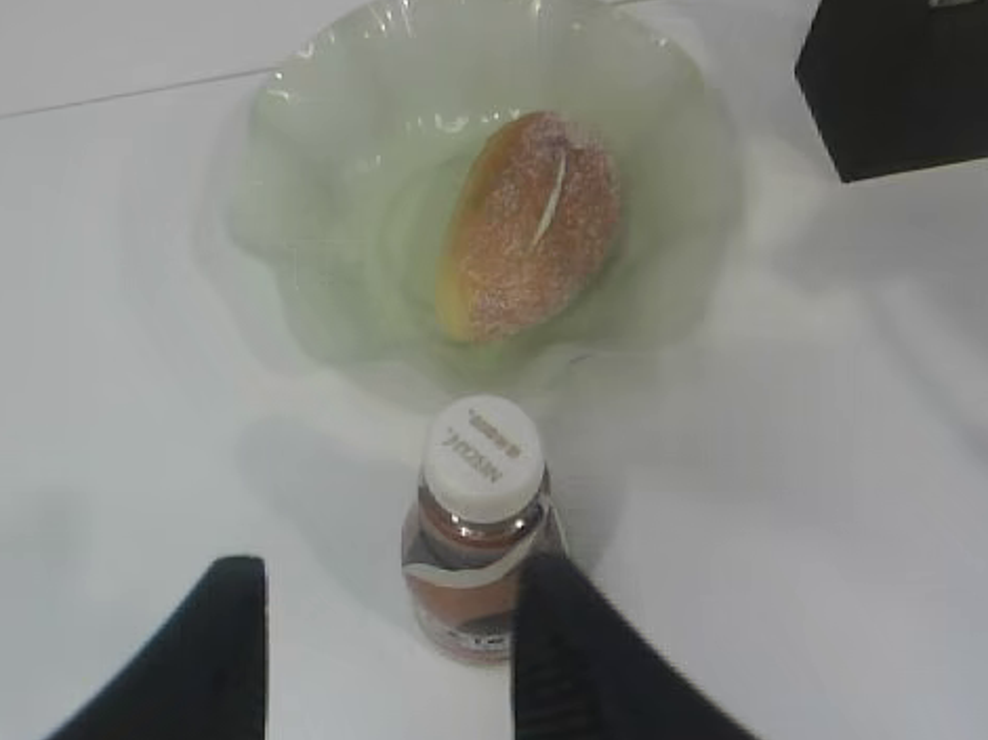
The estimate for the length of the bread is 0.10 meters.
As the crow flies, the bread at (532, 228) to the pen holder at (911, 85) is 0.17 meters.
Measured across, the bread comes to 0.07 meters.
